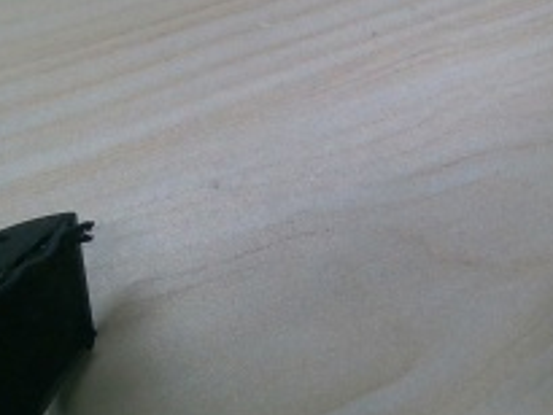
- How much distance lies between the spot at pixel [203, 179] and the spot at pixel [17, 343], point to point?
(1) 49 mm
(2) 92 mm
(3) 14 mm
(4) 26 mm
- 1
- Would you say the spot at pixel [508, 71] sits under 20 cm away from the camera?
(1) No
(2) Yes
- 2
